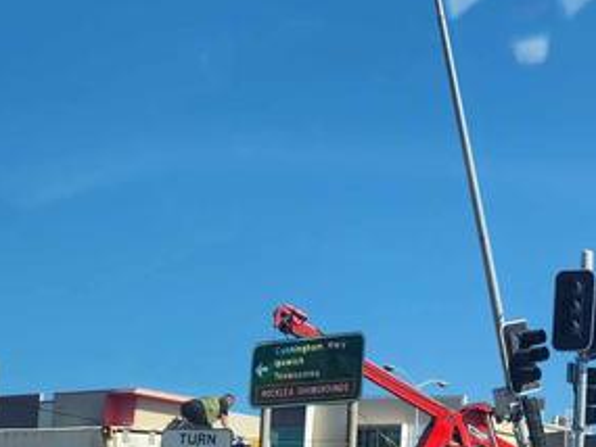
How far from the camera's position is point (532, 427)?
19.0 metres

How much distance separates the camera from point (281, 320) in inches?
906

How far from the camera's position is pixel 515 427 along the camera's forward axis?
19389 mm

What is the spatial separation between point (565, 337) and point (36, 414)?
6213cm

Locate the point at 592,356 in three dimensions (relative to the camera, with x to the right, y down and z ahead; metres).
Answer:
(3.60, 1.63, 16.27)

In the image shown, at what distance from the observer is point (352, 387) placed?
2102cm

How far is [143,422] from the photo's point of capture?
223 feet

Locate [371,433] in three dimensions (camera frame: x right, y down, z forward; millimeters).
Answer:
(3938, 11357, 72750)

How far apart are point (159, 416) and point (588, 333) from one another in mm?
55885

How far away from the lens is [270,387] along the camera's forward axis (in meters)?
22.2

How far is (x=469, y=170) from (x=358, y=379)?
3810 mm

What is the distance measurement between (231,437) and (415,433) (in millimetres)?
56112

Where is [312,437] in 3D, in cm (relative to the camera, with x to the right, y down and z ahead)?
(79, 1153, 7270)

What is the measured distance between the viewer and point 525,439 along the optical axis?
19.6 m

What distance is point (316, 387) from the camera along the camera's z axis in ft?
70.5

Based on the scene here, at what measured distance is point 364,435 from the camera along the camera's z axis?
240 ft
